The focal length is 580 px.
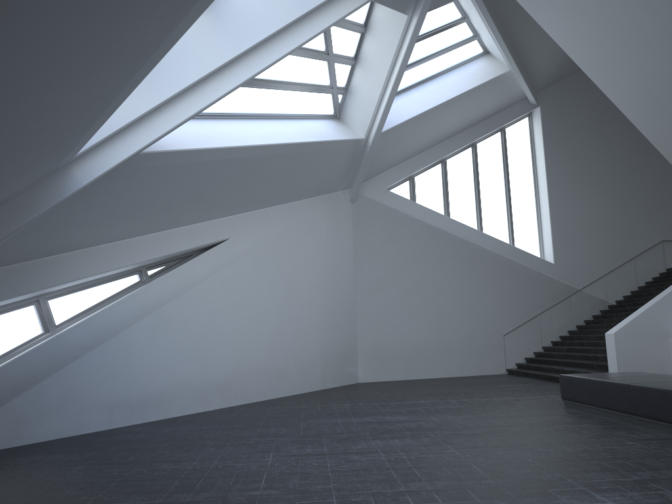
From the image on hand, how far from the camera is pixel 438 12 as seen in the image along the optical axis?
1627 centimetres

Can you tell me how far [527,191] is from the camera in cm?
2146

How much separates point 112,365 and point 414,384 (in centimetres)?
894

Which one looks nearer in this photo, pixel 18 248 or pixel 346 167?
pixel 18 248

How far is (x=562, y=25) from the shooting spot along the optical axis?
41.8ft

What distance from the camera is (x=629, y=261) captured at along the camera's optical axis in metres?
21.8

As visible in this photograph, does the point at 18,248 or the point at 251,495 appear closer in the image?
the point at 251,495

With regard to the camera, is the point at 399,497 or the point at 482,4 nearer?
the point at 399,497

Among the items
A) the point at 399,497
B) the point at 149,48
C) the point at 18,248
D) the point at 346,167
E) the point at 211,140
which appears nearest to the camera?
the point at 149,48

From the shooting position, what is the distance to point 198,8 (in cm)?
438

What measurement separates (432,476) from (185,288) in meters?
7.16

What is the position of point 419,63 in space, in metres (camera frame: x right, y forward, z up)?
(2.51, 17.44, 5.63)

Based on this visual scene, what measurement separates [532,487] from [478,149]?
17273mm

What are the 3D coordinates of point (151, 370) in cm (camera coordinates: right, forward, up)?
(-332, 1049, -214)

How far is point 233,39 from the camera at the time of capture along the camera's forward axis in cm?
950

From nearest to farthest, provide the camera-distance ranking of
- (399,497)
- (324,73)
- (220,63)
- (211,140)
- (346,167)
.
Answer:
1. (399,497)
2. (220,63)
3. (211,140)
4. (324,73)
5. (346,167)

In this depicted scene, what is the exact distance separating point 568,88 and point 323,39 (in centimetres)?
1246

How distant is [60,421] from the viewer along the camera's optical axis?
8809mm

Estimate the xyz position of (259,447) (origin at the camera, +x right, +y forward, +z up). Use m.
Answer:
(-0.98, 7.49, -2.51)

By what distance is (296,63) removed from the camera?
13.4m

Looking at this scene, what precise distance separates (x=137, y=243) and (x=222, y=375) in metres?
3.29

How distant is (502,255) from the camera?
20.0 m

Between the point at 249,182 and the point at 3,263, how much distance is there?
18.1 ft
